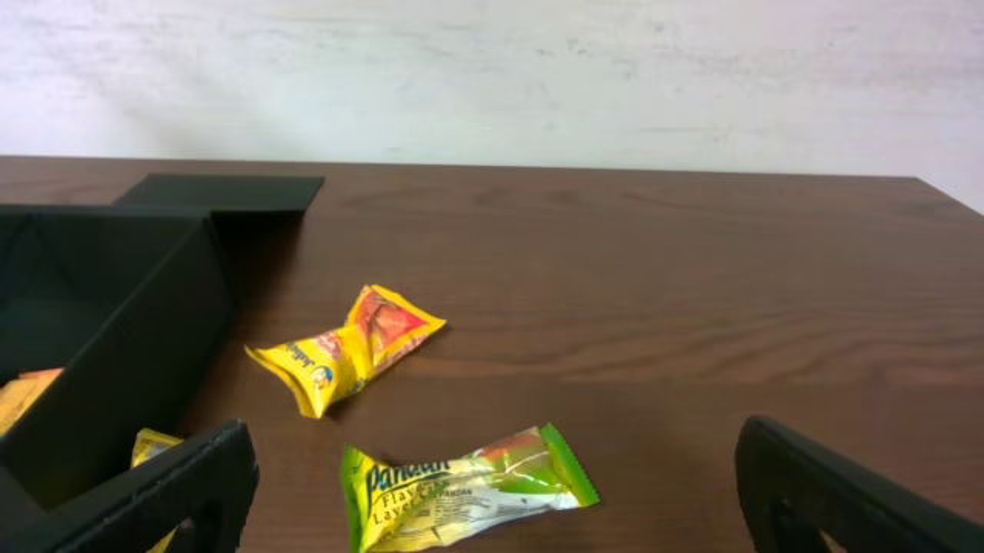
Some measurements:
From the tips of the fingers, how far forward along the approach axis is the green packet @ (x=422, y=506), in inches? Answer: That'd be 3.7in.
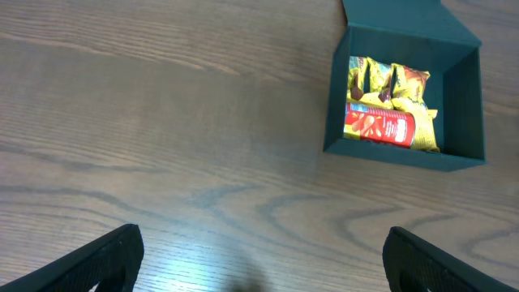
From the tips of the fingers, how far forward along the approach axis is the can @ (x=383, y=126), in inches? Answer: That'd be 10.4in.
